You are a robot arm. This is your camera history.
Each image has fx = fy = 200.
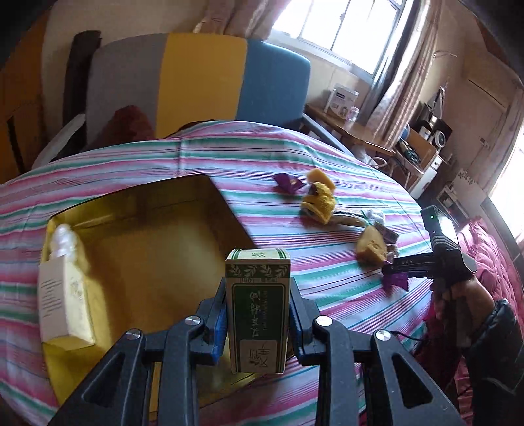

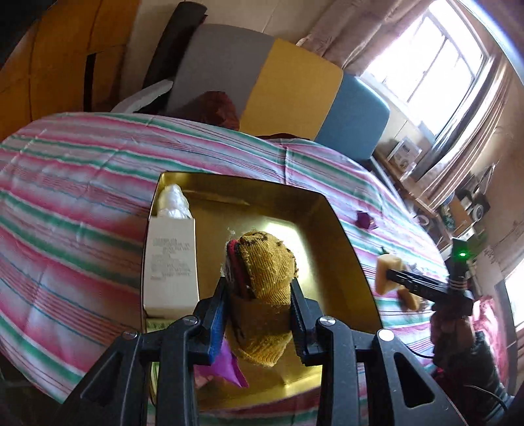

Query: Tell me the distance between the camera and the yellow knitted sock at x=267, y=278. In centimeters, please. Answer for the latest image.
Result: 9.5 centimeters
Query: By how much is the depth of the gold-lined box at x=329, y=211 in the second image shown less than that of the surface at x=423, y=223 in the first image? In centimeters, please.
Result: 22.9 centimeters
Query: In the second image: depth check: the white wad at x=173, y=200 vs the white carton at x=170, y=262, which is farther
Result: The white wad
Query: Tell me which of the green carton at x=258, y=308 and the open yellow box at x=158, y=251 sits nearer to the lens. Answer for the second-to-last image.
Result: The green carton
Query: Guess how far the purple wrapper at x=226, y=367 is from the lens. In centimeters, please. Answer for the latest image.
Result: 14.4 centimeters
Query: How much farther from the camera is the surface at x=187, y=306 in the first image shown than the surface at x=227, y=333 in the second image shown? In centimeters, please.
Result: 11.5 centimeters
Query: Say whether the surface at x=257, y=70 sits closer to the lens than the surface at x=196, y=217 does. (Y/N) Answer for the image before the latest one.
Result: N
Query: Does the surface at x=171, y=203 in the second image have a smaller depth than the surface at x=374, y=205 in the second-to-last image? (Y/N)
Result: Y
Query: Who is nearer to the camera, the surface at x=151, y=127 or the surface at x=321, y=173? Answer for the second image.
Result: The surface at x=151, y=127
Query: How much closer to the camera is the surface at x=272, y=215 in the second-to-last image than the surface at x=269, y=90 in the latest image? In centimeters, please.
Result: 40.0 centimeters
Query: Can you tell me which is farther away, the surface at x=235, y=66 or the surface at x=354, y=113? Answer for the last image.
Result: The surface at x=354, y=113
